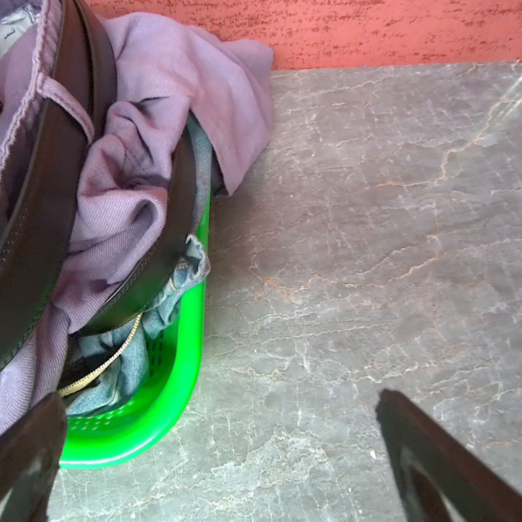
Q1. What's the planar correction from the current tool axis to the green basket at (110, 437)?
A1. left by 7.0 cm / down by 10.8 cm

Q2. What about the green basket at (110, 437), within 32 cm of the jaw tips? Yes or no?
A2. yes

